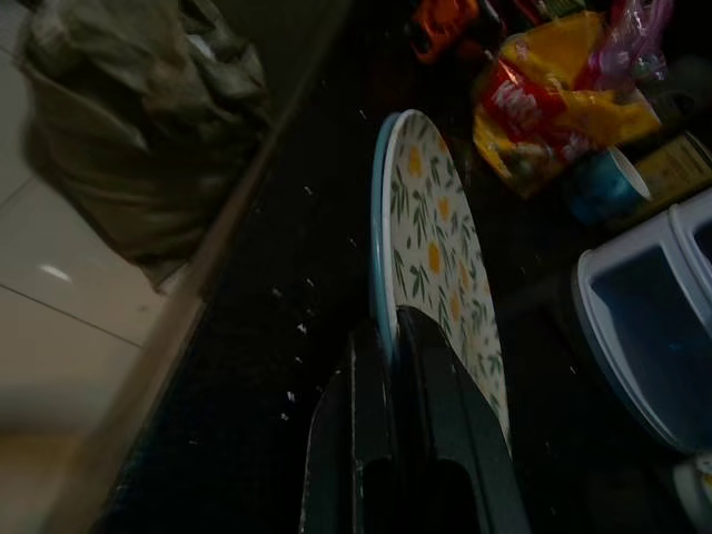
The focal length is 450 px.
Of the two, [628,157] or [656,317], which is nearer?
[656,317]

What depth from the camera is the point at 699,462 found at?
40.1cm

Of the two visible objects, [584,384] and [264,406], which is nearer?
[264,406]

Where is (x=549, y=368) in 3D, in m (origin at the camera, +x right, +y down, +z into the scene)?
(0.162, 0.090, 0.371)

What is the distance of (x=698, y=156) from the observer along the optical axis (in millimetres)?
573

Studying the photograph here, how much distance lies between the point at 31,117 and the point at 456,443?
1401 millimetres

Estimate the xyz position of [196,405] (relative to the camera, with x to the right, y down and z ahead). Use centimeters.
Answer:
(-6.5, 5.9, 18.3)

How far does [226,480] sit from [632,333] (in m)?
0.438

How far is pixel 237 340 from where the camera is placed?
20.9 centimetres

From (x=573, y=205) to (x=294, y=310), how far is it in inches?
19.58

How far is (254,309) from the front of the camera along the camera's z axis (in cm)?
22.3

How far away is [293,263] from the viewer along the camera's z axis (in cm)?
25.5

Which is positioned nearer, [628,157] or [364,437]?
[364,437]

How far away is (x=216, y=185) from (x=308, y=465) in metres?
1.086

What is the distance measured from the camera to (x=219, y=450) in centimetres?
18.0

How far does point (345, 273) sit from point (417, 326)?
0.183 m

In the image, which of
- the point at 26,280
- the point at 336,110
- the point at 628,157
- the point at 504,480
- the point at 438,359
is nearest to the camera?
the point at 504,480

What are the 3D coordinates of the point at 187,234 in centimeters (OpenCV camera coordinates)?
(-42.2, -6.7, 112.7)

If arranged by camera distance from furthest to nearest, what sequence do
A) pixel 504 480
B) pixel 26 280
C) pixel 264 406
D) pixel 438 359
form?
pixel 26 280 → pixel 264 406 → pixel 438 359 → pixel 504 480

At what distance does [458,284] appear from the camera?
22.6cm

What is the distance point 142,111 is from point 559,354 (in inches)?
34.22

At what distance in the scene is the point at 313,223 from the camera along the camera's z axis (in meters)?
0.282

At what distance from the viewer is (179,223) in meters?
1.091
